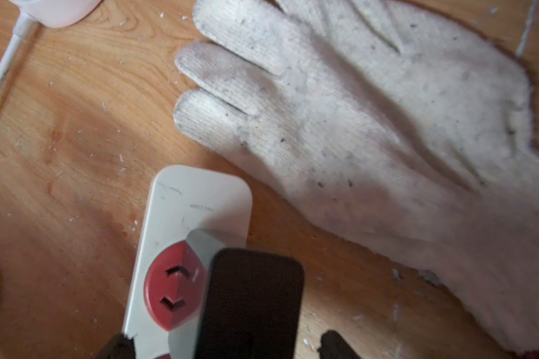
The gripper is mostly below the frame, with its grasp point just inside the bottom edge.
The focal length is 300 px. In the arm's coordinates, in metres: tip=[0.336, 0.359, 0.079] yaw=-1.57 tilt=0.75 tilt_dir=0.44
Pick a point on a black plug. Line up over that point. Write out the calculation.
Black plug: at (242, 348)
Spot straight below the gripper: (227, 349)
Error right in the image ~ 0.012 m
Error up in the image ~ 0.008 m
Image right, in the arm's axes = (cos(yaw), sin(yaw)) = (cos(-1.57), sin(-1.57)) = (0.001, -1.000)
Image up, in the arm's axes = (-sin(yaw), cos(yaw)) = (1.000, 0.001)
Move = error right * image right + error up * image up = 0.012 * (0.001, -1.000) + 0.008 * (1.000, 0.001) = (0.008, -0.012) m
Goal = tip + move = (0.336, 0.359) + (0.008, -0.012) = (0.344, 0.347) m
Length of the move = sqrt(0.008**2 + (-0.012)**2) = 0.014 m
Lined up before the move (within 0.02 m)? 0.014 < 0.02, so yes
